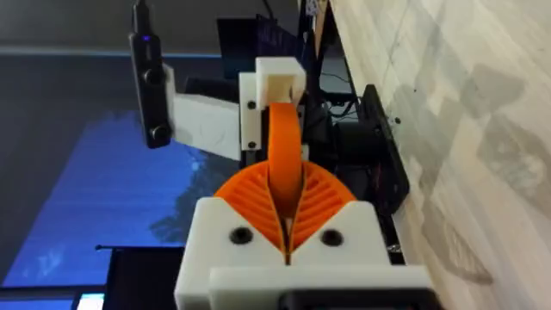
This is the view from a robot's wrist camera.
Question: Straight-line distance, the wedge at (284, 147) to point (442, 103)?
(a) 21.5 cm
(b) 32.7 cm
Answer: a

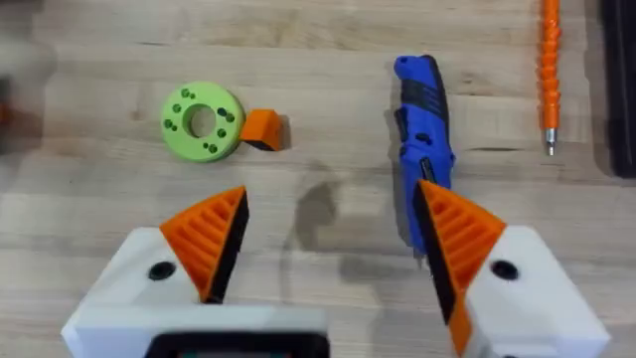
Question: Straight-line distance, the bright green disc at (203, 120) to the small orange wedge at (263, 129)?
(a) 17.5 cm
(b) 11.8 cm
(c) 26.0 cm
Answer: b

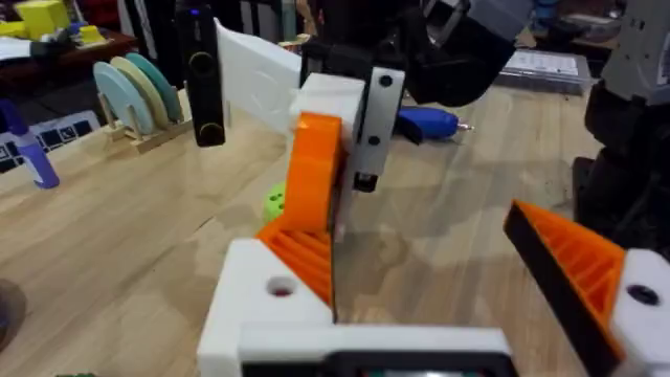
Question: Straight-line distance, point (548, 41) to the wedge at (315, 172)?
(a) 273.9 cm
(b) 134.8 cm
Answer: b

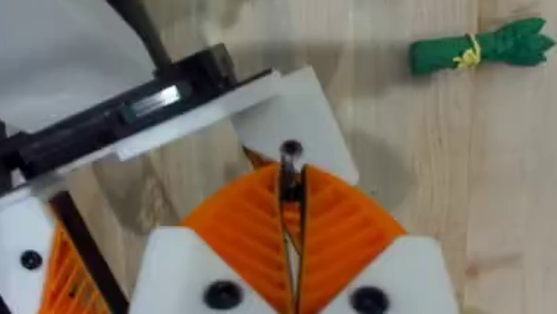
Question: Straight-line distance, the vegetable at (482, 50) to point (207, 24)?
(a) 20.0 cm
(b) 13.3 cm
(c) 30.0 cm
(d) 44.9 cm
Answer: a

